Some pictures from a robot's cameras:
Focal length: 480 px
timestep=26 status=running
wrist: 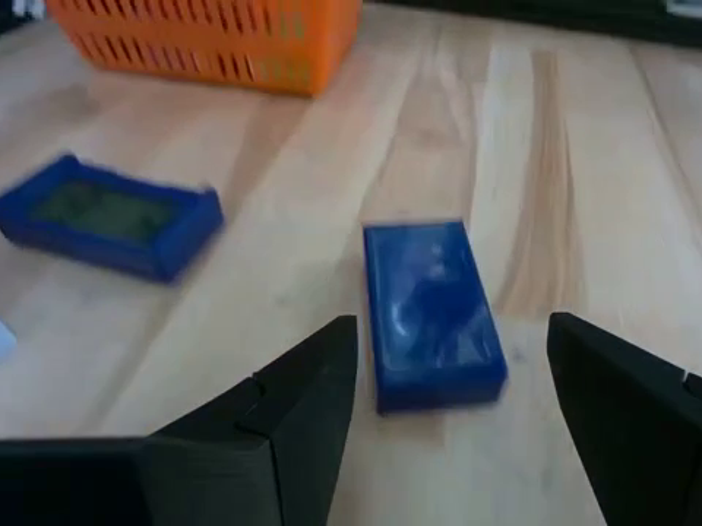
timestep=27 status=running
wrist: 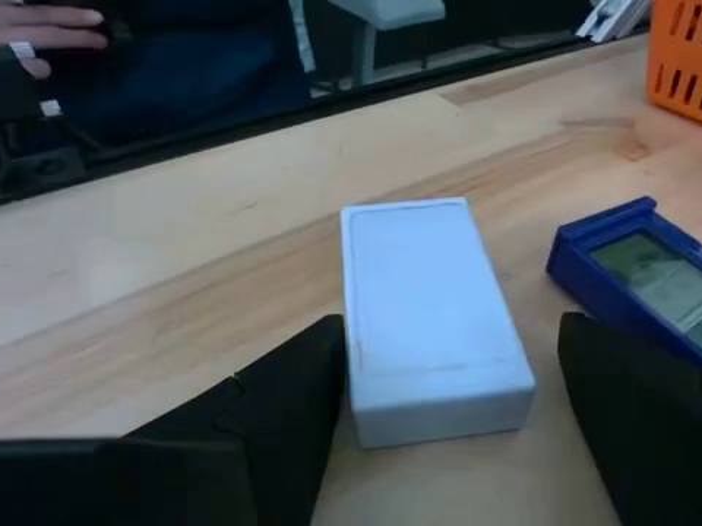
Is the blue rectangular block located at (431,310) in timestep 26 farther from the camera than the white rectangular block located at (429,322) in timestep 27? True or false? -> True.
